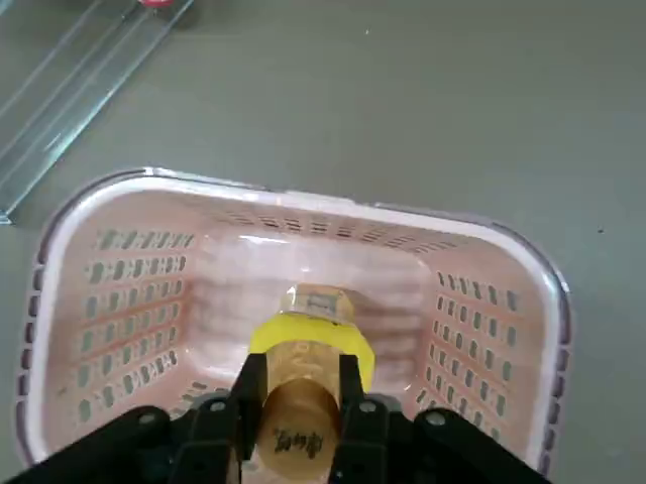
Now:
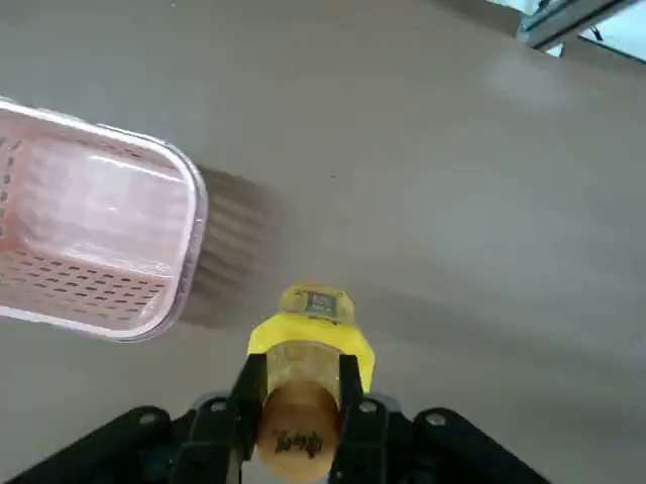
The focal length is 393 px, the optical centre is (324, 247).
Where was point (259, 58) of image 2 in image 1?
[485, 84]
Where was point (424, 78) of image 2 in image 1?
out of view
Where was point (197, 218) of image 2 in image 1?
[565, 347]
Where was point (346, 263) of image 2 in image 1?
[632, 352]
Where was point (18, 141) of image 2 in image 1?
[192, 235]
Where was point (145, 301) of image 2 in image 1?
hidden
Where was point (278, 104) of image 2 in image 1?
[515, 141]
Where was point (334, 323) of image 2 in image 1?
moved
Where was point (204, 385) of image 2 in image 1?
out of view
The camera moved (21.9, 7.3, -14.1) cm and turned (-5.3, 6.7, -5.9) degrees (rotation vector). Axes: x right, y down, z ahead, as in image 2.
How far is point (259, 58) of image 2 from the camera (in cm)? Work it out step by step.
Same point in image 1: (485, 84)
Lens distortion: small
With the camera's turn undone = (485, 84) rotated by (5.3, -6.7, 5.9) degrees = (456, 63)
Parallax in x = 456 − 259 = 197 px
Pixels from centre = 456 − 324 = 132 px
Depth = (focal length × move right − pixels from centre × move ahead) / parallax = (393 × 21.9 − 132 × (-14.1)) / 197 = (8606.7 − (-1861.2)) / 197 = 10467.9 / 197 = 53.1 cm
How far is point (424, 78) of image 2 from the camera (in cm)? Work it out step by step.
Same point in image 1: out of view, so can't triangulate
Depth ≈ 55.3 cm
